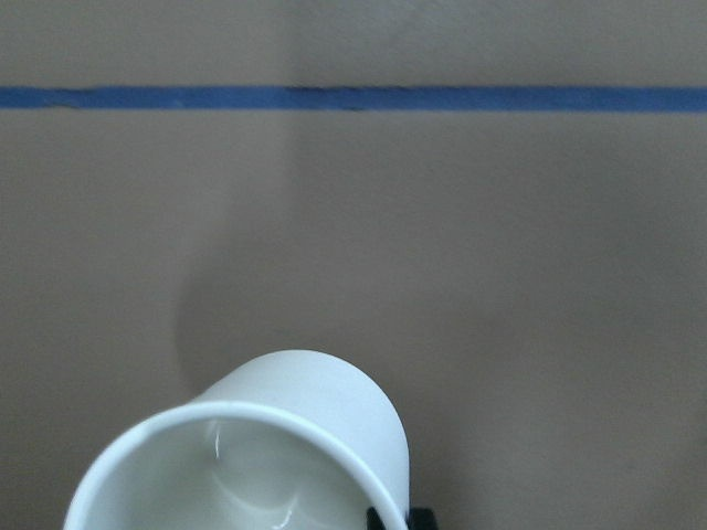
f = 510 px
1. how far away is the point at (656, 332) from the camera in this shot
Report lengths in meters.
About 0.213 meters.
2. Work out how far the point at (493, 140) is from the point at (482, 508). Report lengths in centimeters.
About 16.0 centimeters.
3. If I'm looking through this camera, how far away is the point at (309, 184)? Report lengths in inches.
About 8.7 inches.
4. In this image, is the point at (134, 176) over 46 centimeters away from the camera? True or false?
False.
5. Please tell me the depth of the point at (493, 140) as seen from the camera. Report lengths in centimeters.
About 21.3 centimeters.
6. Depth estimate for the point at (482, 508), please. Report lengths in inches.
About 8.9 inches.
